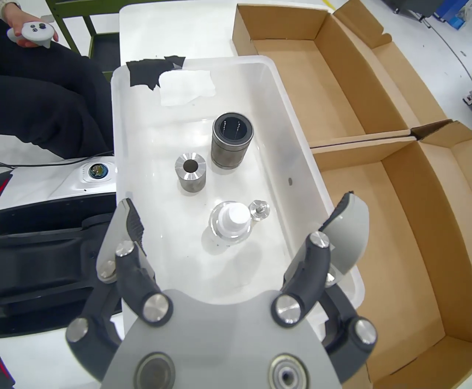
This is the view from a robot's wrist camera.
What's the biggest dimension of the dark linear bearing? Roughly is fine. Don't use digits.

Seventy-nine millimetres.

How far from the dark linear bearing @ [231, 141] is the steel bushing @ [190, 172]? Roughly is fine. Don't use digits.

Sixty-eight millimetres.

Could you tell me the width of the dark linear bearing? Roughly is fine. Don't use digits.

Forty-seven millimetres.

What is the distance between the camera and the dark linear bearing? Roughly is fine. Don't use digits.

Two hundred eleven millimetres.

